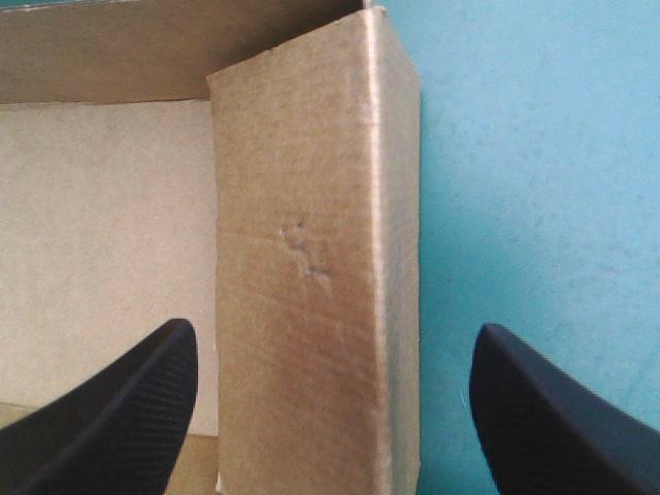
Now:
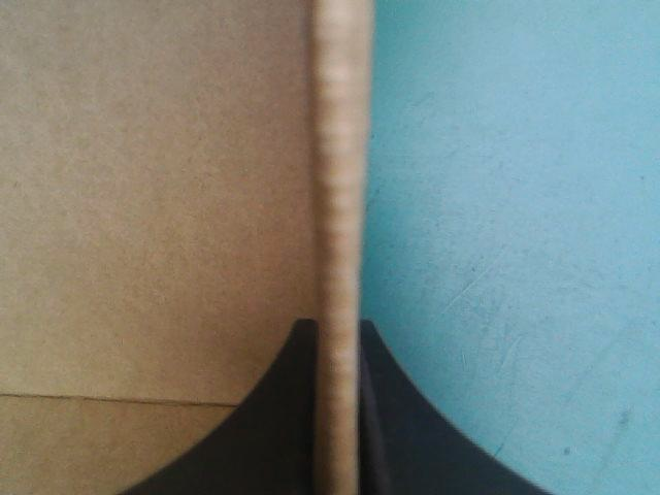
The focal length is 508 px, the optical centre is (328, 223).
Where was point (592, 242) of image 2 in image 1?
[605, 210]
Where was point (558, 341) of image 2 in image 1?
[582, 359]
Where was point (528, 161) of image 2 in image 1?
[491, 112]
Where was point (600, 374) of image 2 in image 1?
[649, 394]
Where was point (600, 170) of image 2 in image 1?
[599, 100]
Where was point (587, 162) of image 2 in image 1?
[576, 93]
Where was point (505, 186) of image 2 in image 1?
[466, 156]
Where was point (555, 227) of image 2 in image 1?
[547, 199]
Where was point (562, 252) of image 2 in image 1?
[564, 233]
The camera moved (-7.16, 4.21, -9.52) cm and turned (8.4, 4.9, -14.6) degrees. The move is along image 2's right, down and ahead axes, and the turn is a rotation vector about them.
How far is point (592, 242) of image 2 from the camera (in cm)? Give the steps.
Match in image 1: (605, 210)
Lens distortion: small
With the camera's turn undone = (605, 210) rotated by (-8.4, -4.9, 14.6) degrees = (541, 346)
Disparity in y = 346 - 242 = 104 px
Pixels from centre = 346 - 223 = 123 px
Depth = (focal length * move down - pixels from centre * move ahead) / disparity = (508 * 4.21 - 123 * (-9.52)) / 104 = (2138.68 - (-1170.96)) / 104 = 3309.64 / 104 = 31.8 cm
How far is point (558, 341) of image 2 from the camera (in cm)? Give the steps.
Match in image 1: (582, 359)
Lens distortion: small
With the camera's turn undone = (582, 359) rotated by (-8.4, -4.9, 14.6) degrees = (491, 492)
Disparity in y = 492 - 341 = 151 px
Pixels from centre = 492 - 223 = 269 px
Depth = (focal length * move down - pixels from centre * move ahead) / disparity = (508 * 4.21 - 269 * (-9.52)) / 151 = (2138.68 - (-2560.88)) / 151 = 4699.56 / 151 = 31.1 cm
